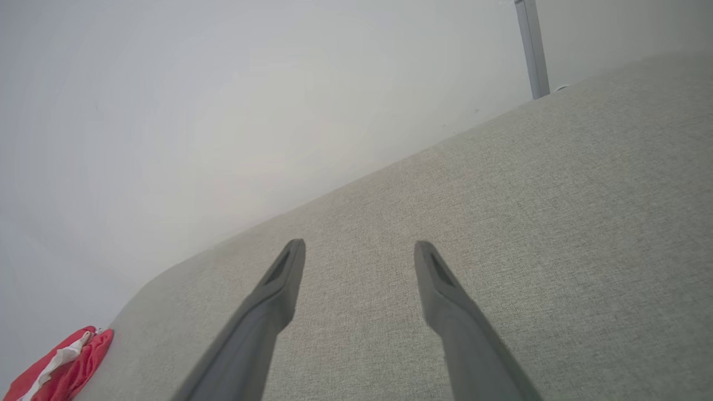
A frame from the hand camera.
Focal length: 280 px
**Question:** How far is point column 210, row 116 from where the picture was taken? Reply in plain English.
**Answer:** Somewhere near 52.6cm.

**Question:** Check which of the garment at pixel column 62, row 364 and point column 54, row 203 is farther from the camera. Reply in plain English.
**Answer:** I think point column 54, row 203.

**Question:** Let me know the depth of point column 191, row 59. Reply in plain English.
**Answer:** Point column 191, row 59 sits about 47.2cm away.

